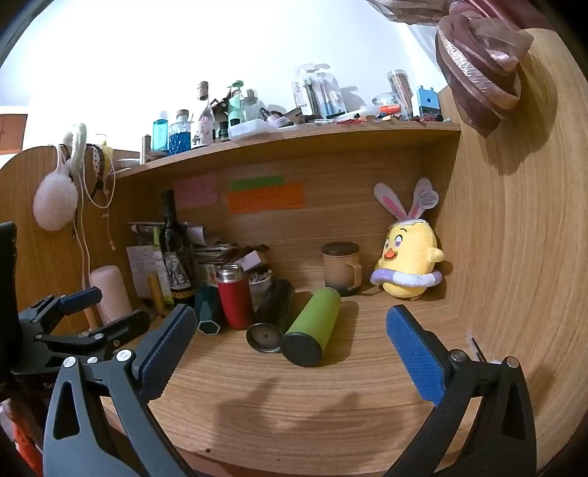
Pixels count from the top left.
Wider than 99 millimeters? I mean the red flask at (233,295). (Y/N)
N.
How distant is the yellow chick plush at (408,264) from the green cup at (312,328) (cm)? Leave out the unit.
24.7
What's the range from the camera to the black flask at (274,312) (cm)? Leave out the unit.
39.3
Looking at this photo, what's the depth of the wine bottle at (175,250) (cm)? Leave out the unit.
45.6
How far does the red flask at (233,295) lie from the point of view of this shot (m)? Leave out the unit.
0.413
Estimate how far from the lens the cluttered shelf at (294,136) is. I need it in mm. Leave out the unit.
342
